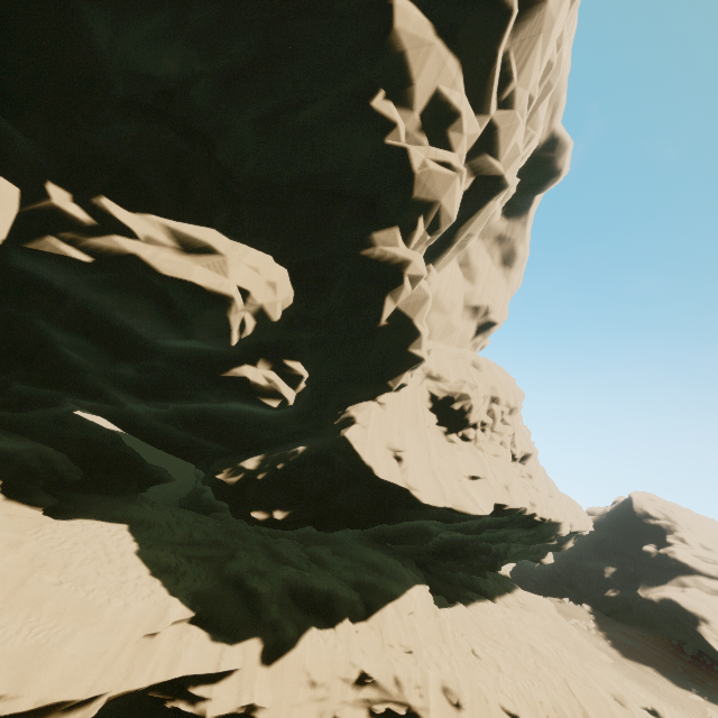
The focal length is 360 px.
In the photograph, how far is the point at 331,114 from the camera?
13.0 m

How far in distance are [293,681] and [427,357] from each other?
12984 mm

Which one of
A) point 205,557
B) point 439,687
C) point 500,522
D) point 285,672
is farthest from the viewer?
point 500,522

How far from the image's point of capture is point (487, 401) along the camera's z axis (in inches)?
786

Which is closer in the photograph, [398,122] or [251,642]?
[251,642]

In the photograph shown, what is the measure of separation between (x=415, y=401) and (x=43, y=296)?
51.1 ft

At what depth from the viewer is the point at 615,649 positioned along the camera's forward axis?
42.5 m

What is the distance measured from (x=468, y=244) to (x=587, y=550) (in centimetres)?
6656

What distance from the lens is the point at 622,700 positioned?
64.8 ft

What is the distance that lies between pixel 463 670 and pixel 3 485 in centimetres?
1728

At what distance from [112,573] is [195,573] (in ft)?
8.91

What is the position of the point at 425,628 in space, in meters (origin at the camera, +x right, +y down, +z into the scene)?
(2.76, 11.14, 14.82)

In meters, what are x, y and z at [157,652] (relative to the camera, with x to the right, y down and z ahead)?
(-5.44, 7.93, 9.70)

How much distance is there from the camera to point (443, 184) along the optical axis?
569 inches

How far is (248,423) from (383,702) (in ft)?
37.6

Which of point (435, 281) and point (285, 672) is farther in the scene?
point (435, 281)

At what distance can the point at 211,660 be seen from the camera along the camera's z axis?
10008 mm

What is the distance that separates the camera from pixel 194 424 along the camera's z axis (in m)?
16.5

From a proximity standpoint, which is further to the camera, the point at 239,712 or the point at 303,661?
the point at 303,661

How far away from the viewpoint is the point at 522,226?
3041 centimetres

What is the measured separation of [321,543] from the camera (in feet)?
66.3

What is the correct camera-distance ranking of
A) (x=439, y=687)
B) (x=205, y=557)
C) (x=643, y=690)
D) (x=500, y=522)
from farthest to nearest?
(x=643, y=690), (x=500, y=522), (x=205, y=557), (x=439, y=687)

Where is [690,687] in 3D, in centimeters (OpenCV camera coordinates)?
(3365, 3331, 3644)
